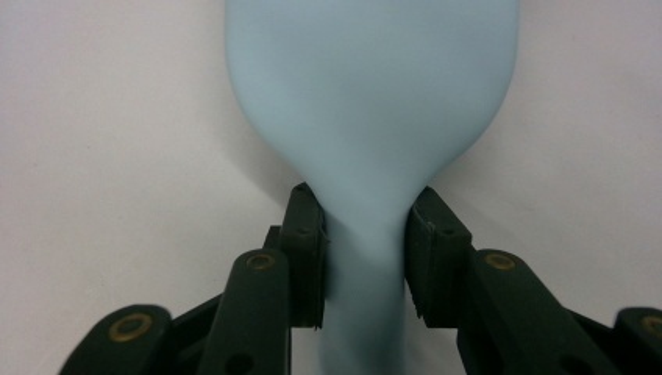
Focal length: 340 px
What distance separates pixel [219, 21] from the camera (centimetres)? 11.8 centimetres.
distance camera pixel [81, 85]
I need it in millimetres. 119 millimetres.
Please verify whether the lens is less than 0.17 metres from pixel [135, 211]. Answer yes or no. Yes.
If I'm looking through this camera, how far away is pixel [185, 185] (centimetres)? 11.5 centimetres.
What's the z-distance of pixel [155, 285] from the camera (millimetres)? 113 millimetres.
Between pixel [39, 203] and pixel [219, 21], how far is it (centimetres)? 8.9 centimetres.
